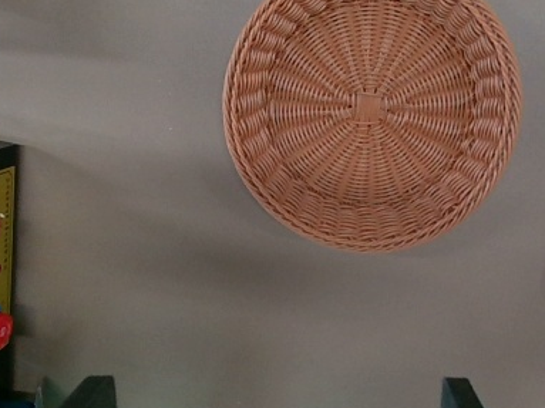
### What's nearer the camera in this picture, point (528, 10) or point (444, 273)? Tell me briefly.
Going with point (528, 10).

### Calculate the distance from point (444, 273) to point (195, 93). Tell me briefly.
About 34.9 centimetres, straight-line.

### How far off is point (160, 252) from whoever took this picture? Answer in a sentence.
I'd say 67.3 centimetres.

### What distance is there between point (241, 174) and point (510, 165)? Tell me briefly.
29.2 centimetres or so.

### Need the closer of point (510, 165) and point (241, 378) to the camera. Answer in a sentence.
Point (510, 165) is nearer the lens.

